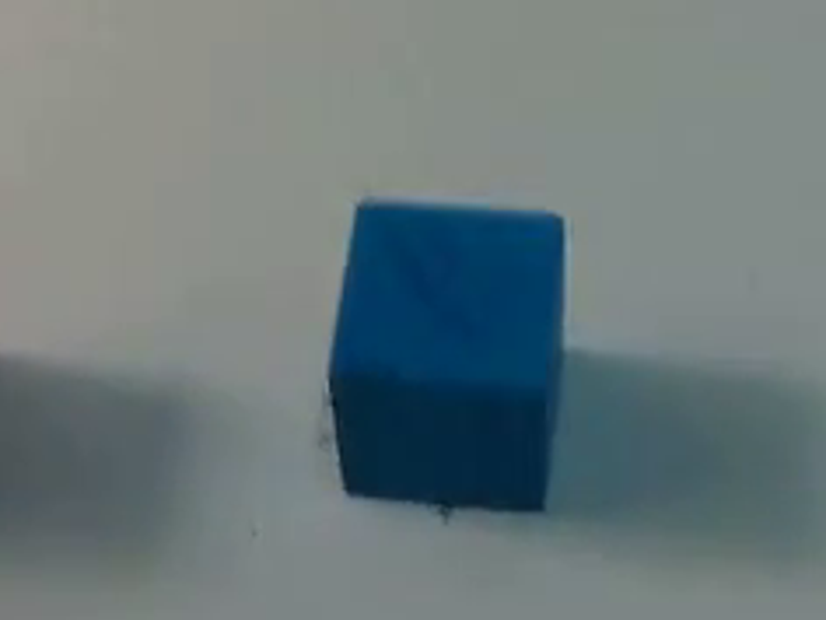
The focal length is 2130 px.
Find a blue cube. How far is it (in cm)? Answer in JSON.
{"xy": [446, 327], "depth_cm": 47.7}
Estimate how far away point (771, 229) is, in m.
0.557
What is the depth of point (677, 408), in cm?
52.7
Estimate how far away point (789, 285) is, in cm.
54.7
